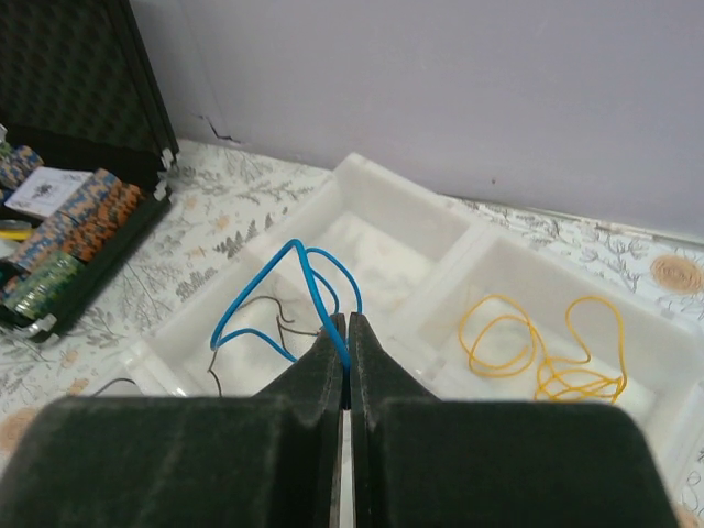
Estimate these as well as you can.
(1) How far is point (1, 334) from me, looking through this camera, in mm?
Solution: Roughly 429 mm.
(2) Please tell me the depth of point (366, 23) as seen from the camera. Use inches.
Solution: Roughly 14.2 in from the viewpoint.
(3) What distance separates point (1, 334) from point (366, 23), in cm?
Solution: approx 46.1 cm
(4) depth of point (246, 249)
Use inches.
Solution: Roughly 13.6 in.
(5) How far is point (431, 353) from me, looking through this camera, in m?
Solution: 0.270 m.
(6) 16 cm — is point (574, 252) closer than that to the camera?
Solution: no
